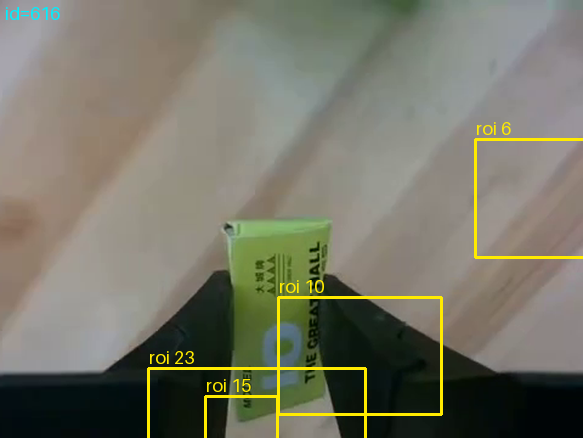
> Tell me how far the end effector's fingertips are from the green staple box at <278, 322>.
1.2 centimetres
